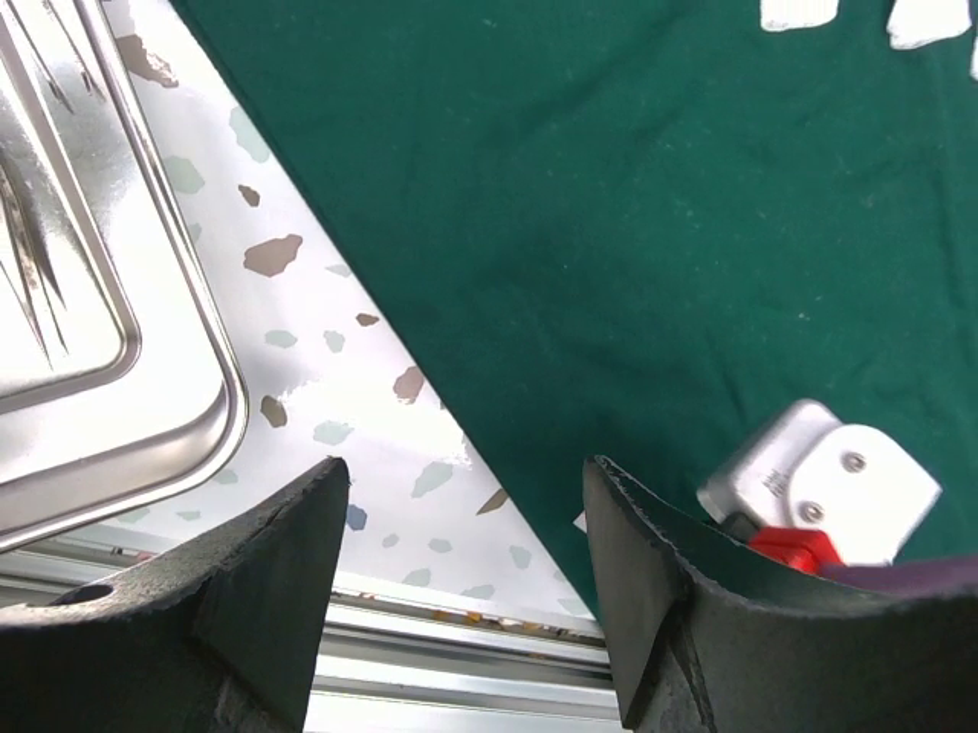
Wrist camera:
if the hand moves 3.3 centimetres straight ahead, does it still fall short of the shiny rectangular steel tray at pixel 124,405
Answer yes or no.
Yes

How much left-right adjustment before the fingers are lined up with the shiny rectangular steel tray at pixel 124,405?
Left: 12.6 centimetres

